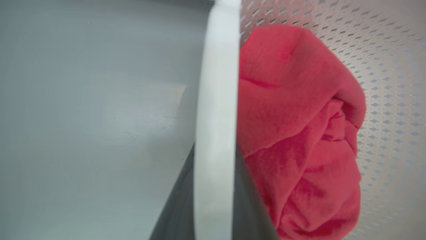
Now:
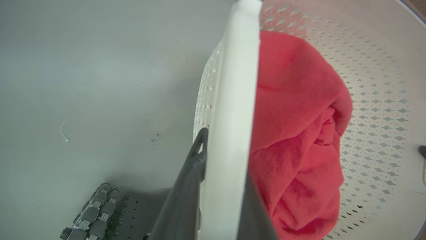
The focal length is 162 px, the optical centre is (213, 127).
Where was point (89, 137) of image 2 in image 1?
out of view
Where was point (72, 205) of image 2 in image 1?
out of view
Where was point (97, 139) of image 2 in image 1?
out of view
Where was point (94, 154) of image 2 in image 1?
out of view
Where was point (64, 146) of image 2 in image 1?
out of view
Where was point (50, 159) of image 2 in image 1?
out of view
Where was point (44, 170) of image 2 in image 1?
out of view
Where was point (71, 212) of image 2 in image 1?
out of view
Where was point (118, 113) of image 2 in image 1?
out of view
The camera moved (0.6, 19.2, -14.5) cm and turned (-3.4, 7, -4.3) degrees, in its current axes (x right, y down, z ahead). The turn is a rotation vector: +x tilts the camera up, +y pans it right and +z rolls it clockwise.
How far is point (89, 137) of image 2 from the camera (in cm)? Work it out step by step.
Match in image 1: out of view, so can't triangulate
Depth ≈ 35.1 cm
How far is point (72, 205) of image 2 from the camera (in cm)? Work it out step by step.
Match in image 1: out of view, so can't triangulate
Depth ≈ 37.5 cm
